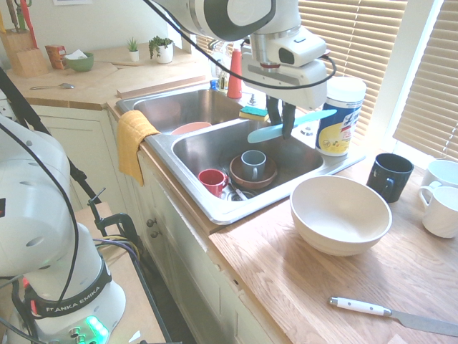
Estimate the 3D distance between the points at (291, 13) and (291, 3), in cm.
1.3
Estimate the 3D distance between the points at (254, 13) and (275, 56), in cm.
8.7
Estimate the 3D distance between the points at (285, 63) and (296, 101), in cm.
6.9
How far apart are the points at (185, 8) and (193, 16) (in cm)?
2.3
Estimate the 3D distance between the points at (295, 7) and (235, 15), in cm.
11.7
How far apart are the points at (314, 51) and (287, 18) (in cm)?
6.6
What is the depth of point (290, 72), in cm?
46.5
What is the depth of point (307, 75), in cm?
42.9
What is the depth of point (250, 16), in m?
0.38
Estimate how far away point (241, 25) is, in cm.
37.6
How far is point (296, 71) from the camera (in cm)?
44.0
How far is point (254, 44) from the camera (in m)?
0.47
